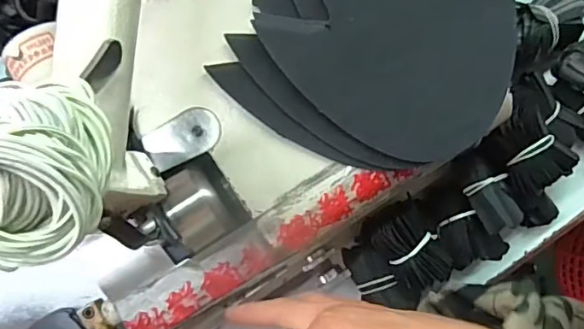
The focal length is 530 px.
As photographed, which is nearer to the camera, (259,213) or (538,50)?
(259,213)

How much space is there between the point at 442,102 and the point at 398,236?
131 millimetres

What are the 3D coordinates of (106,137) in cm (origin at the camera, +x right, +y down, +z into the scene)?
(-8.1, -1.2, 24.8)

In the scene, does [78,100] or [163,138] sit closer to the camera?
[78,100]

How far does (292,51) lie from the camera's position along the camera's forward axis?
1.297ft

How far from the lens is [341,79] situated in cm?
39.8

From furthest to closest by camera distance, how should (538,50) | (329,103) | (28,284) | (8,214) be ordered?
(28,284)
(538,50)
(329,103)
(8,214)

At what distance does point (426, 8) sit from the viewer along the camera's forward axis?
15.55 inches

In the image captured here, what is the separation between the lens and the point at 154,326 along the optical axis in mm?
401

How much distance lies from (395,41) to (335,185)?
11.8 centimetres

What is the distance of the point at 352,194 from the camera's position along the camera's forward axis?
40.0 cm

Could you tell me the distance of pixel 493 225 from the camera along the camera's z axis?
474 millimetres

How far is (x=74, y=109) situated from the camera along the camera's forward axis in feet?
0.791

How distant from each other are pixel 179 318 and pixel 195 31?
216mm

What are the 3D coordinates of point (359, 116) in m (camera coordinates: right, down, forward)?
(0.051, -0.036, 0.398)

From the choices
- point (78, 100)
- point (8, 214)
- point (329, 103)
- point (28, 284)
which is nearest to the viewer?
point (8, 214)

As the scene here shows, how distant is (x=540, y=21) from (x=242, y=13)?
279mm

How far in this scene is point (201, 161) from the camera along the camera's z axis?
0.410 metres

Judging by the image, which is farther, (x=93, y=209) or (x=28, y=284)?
(x=28, y=284)

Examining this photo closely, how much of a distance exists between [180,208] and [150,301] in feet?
0.230

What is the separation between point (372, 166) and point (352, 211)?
0.039m

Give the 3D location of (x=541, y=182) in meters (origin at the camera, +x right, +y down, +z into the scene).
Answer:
(0.231, 0.016, 0.468)

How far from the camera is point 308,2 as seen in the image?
40.4cm
